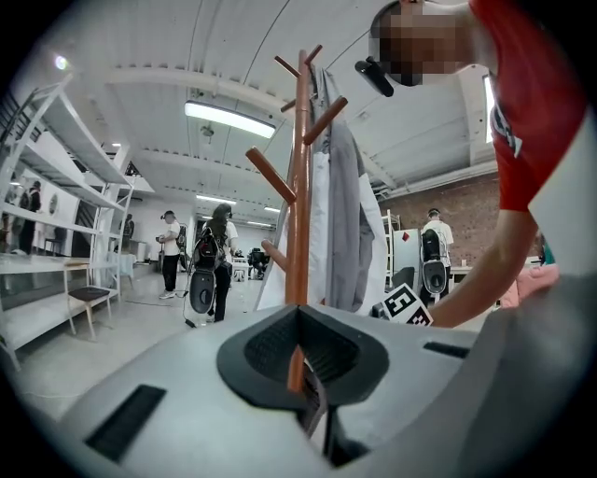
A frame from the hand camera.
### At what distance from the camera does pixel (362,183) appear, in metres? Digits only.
0.288

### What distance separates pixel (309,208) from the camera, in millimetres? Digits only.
206

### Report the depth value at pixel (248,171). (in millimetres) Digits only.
3088

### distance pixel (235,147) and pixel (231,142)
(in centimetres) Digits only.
13.4

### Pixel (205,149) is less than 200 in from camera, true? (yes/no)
yes

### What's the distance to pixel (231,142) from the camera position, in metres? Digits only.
2.109

